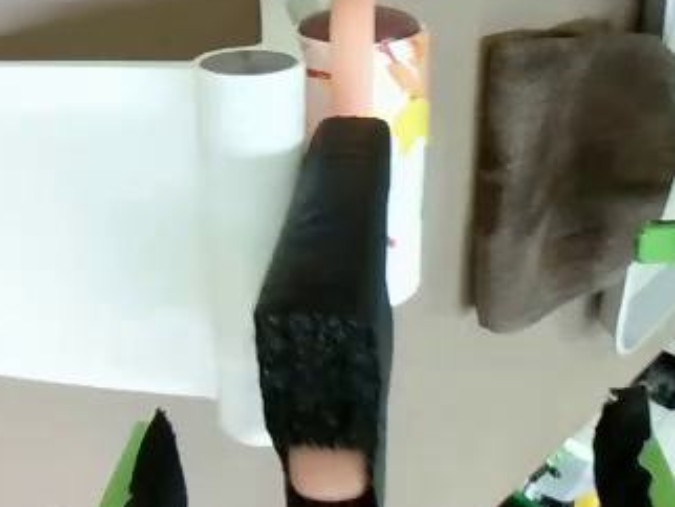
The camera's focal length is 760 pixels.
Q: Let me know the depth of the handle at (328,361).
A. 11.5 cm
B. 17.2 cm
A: A
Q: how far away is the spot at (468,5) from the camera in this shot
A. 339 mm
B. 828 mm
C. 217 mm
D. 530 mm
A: A
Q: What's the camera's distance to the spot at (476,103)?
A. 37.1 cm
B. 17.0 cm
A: A
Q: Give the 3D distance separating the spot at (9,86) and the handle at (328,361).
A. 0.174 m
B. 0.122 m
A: B
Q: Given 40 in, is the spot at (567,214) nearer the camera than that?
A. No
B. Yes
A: B
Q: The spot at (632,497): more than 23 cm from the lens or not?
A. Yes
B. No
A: B
